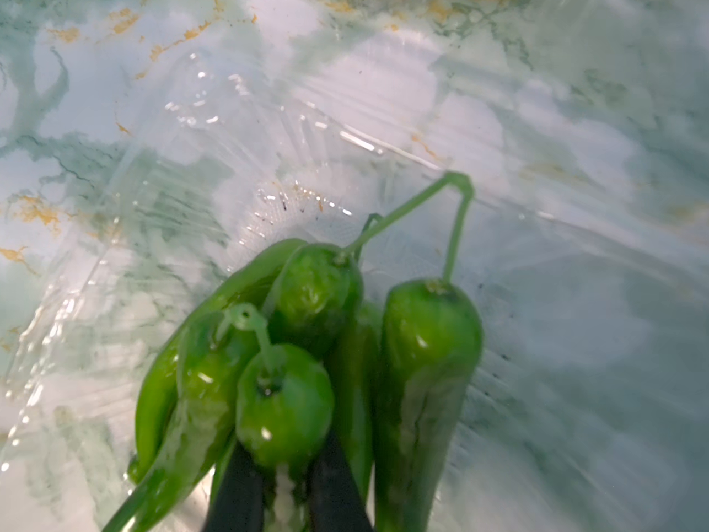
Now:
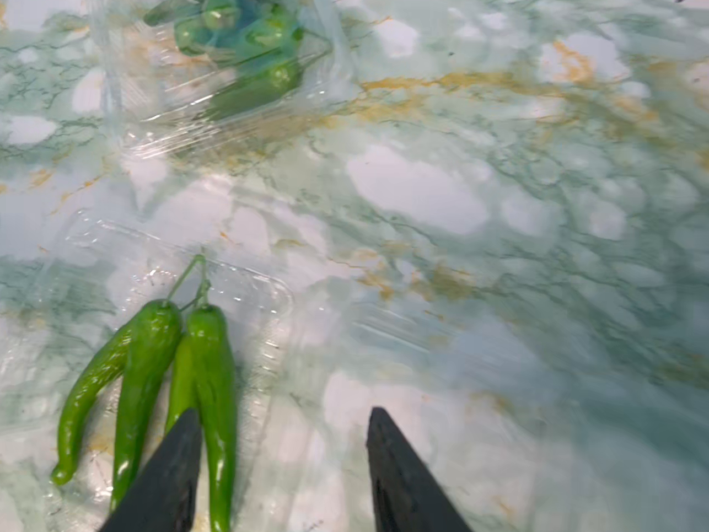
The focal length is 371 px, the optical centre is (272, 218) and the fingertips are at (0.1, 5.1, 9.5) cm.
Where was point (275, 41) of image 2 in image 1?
out of view
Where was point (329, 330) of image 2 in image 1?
[624, 351]
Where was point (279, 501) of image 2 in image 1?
out of view
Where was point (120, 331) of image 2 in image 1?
[237, 277]
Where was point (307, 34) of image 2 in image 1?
out of view
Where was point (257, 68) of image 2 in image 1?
out of view
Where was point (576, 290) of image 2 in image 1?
out of view
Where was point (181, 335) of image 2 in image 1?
[351, 318]
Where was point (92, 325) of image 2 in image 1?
[191, 255]
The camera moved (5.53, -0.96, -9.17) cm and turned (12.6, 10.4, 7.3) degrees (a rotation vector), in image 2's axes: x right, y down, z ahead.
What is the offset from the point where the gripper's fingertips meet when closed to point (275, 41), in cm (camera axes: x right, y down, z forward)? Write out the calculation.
Same point in image 1: out of view, so can't triangulate
Depth ≈ 20.3 cm
Right of the camera ≈ 0.2 cm
Down from the camera ≈ -9.1 cm
From the fingertips = (right, down, depth) - fingertips = (0.2, -9.1, 20.3) - (0.1, 5.1, 9.5) = (0.1, -14.2, 10.8) cm
Would the fingertips close on that exact spot? no
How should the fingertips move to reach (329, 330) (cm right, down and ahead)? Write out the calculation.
Same point in image 1: (624, 351)
Lens distortion: small
Corrected for the turn = (624, 351) rotated by (-12.6, -10.4, -7.3) degrees = (554, 383)
Shift in x = 554 - 329 = 225 px
Pixels from centre = 554 - 272 = 282 px
Depth = (focal length × move right - pixels from centre × move ahead) / shift = (371 × 5.53 - 282 × (-9.17)) / 225 = (2051.63 - (-2585.94)) / 225 = 4637.57 / 225 = 20.6 cm
Right of the camera ≈ 3.2 cm
Down from the camera ≈ 5.8 cm
From the fingertips = (right, down, depth) - fingertips = (3.2, 5.8, 20.6) - (0.1, 5.1, 9.5) = (3.1, 0.7, 11.1) cm
Would the fingertips close on that exact spot? no
